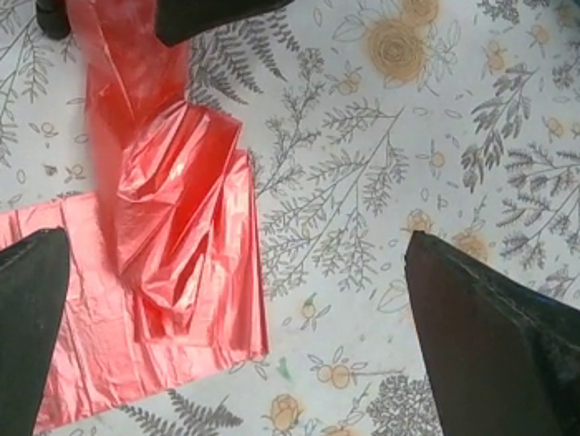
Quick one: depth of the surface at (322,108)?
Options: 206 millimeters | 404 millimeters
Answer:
404 millimeters
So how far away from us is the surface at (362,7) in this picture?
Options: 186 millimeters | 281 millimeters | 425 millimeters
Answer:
425 millimeters
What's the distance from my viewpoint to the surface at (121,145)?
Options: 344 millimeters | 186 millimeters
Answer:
344 millimeters
